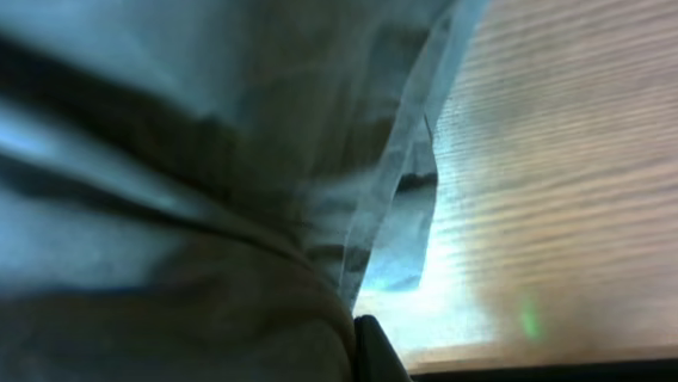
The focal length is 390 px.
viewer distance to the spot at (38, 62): 13.0 cm
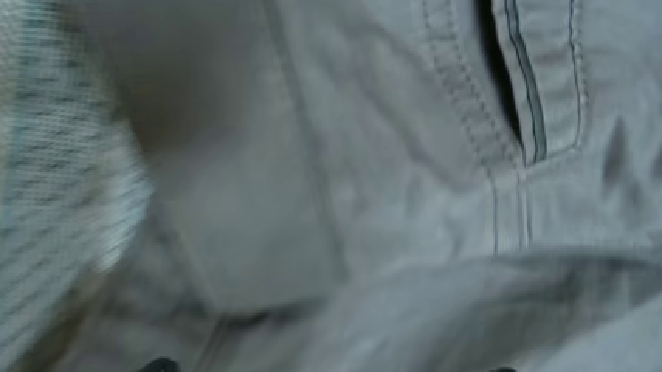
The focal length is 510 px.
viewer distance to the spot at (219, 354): 18.0 cm
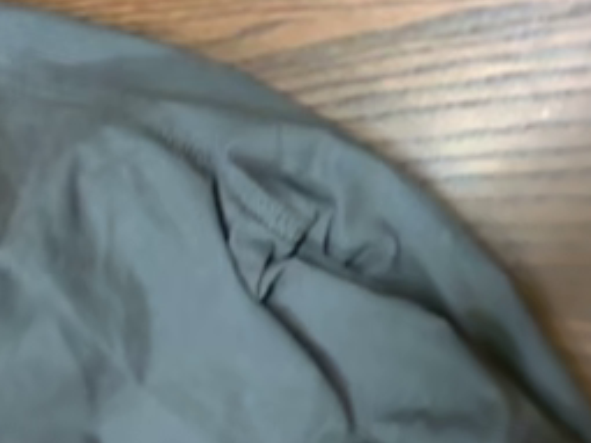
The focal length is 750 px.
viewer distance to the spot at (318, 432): 32.2 cm
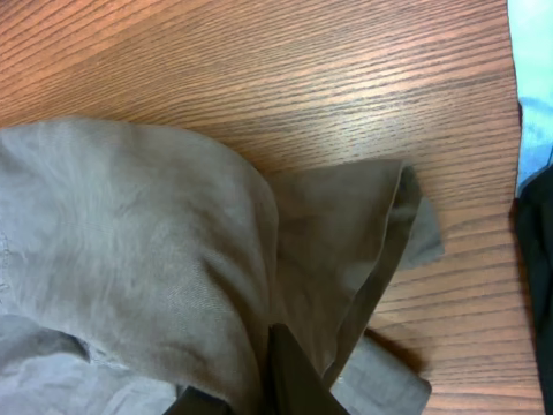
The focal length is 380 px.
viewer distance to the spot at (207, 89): 28.0 cm
